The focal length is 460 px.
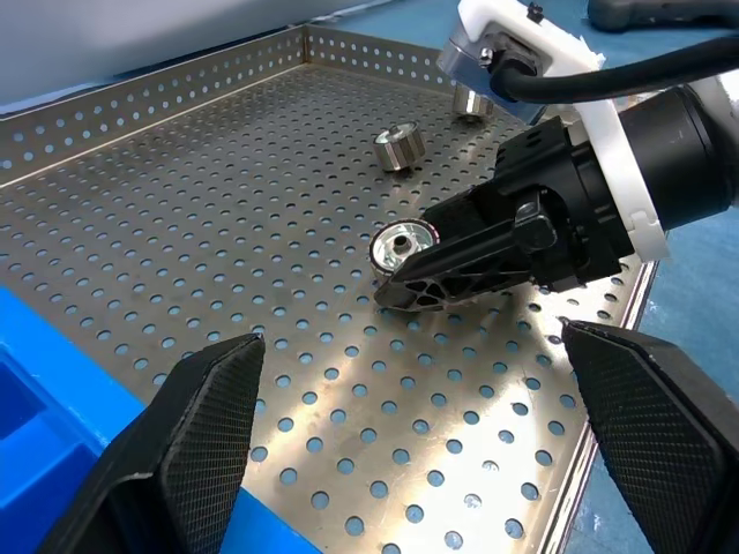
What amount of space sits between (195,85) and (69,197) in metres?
0.170

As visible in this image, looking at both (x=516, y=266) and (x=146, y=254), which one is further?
(x=146, y=254)

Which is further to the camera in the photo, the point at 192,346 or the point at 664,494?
the point at 192,346

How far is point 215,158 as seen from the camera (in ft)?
1.095

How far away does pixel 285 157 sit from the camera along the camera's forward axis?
1.103 feet

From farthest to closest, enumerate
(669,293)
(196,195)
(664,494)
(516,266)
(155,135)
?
1. (155,135)
2. (196,195)
3. (669,293)
4. (516,266)
5. (664,494)

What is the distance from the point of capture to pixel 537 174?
16.3cm

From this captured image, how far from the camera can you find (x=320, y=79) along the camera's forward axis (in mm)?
448

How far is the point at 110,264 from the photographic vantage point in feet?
0.820

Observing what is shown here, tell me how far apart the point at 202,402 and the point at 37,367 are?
0.254 ft

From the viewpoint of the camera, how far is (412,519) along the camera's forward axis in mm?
155

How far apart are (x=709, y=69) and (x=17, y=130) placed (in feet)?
1.259

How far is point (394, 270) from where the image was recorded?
0.217 m

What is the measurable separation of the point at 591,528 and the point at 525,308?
10.0cm

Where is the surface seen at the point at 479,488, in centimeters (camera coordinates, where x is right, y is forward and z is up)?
(3.9, 16.2, -7.5)

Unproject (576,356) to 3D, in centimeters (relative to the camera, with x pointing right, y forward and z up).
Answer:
(4.6, 10.2, -1.7)

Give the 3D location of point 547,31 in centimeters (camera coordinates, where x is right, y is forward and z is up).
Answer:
(5.8, 14.7, 8.1)

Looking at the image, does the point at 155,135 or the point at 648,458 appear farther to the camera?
the point at 155,135

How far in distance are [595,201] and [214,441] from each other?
141 mm

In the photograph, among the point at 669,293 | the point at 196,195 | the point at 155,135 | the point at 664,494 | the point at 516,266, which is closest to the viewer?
the point at 664,494

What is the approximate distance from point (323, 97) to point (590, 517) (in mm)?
379

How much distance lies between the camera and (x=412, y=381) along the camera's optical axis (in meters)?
0.194

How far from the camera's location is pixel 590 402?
0.096m
